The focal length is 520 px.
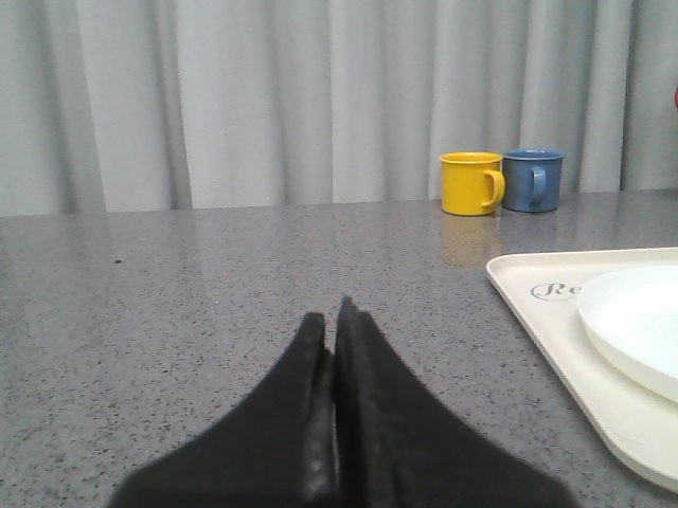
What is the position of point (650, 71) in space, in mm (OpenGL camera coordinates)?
(416, 213, -700)

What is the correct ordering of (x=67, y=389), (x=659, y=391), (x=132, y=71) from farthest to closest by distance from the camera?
(x=132, y=71) → (x=67, y=389) → (x=659, y=391)

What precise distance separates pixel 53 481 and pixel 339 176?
0.537m

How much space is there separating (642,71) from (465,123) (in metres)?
0.243

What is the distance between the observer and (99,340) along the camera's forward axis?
0.367 m

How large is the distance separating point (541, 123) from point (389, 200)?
0.229 meters

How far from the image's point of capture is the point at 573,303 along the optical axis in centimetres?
38.3

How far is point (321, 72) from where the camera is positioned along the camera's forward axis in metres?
0.694

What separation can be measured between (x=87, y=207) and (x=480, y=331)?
1.990 feet

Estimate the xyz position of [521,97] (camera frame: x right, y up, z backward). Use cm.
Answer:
(24.8, 18.1, -71.4)

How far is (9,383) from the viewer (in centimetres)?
31.7

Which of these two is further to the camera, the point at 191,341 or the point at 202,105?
the point at 202,105

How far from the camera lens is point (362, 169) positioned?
0.721 meters

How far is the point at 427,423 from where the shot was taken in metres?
0.072

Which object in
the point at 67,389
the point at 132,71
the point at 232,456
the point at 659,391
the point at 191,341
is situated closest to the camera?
the point at 232,456

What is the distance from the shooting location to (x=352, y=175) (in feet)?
2.370

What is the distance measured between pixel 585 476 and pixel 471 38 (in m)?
0.585

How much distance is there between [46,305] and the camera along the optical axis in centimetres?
43.2

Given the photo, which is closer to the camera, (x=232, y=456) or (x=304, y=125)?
(x=232, y=456)

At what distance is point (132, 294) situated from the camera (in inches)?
17.47

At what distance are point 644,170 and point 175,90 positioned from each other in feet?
2.149

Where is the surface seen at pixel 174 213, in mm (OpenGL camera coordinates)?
(-231, 24, -727)

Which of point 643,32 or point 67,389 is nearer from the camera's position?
point 67,389
